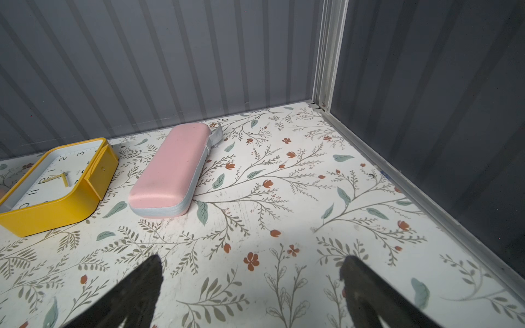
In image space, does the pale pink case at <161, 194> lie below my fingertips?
no
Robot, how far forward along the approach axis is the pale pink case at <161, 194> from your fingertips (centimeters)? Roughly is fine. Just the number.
12
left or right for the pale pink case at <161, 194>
left
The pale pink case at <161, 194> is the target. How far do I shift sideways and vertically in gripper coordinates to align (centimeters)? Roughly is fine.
left: 11, then down: 5
